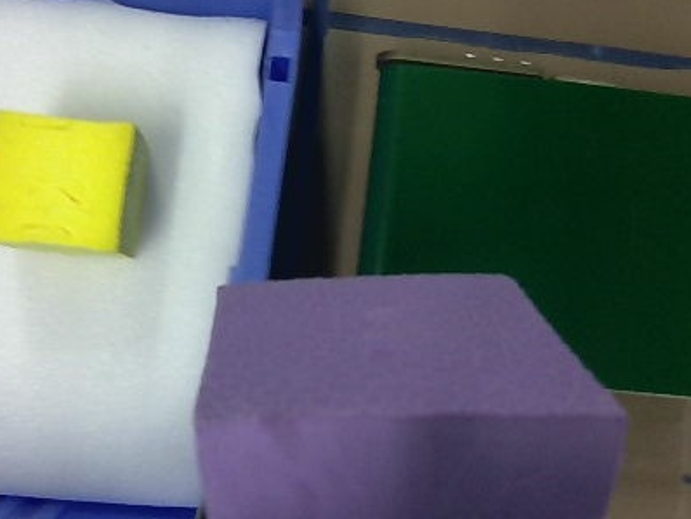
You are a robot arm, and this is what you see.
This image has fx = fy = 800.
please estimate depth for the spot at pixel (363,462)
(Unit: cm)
Approx. 11.0 centimeters
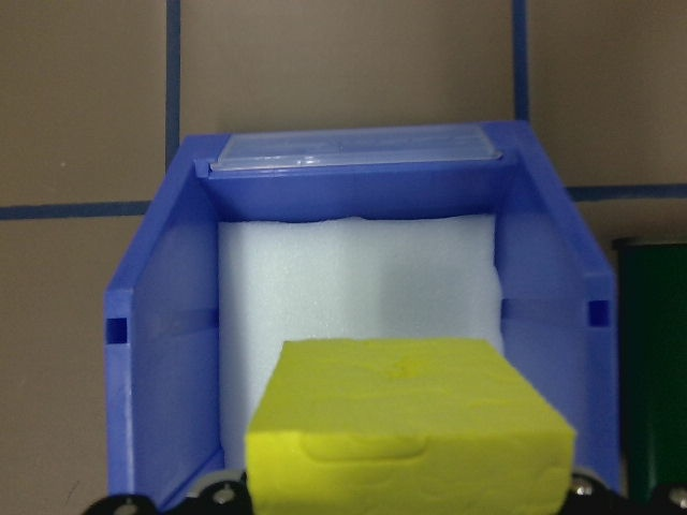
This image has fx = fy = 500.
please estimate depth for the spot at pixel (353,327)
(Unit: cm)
Approx. 31.3 centimeters
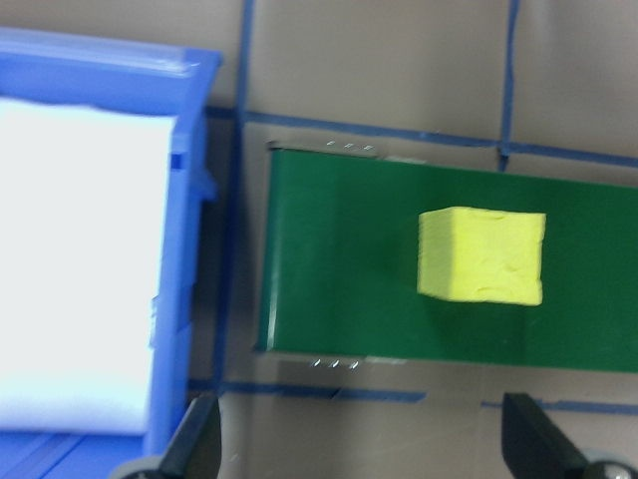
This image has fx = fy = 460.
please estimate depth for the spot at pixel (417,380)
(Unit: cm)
Approx. 40.3 centimeters
